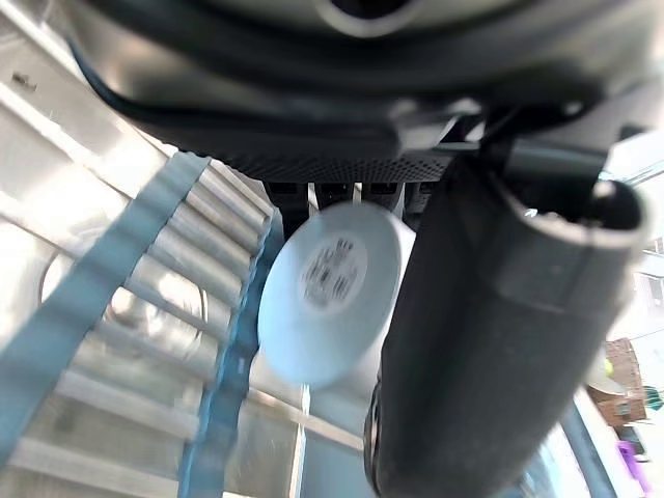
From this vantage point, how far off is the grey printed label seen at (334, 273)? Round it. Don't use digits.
Ten centimetres.
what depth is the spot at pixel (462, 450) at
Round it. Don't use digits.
Six centimetres.
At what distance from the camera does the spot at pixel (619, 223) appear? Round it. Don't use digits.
Four centimetres.
